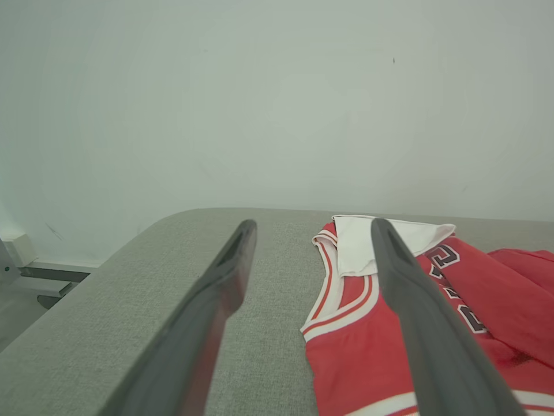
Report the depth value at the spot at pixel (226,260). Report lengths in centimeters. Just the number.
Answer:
8.9
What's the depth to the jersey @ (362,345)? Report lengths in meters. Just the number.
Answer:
0.211
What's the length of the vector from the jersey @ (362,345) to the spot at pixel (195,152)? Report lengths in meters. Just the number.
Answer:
0.549
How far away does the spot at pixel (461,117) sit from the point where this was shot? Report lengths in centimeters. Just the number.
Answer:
51.4
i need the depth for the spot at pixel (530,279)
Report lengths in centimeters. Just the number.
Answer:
21.0
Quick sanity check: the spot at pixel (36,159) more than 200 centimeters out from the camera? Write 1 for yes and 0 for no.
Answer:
0
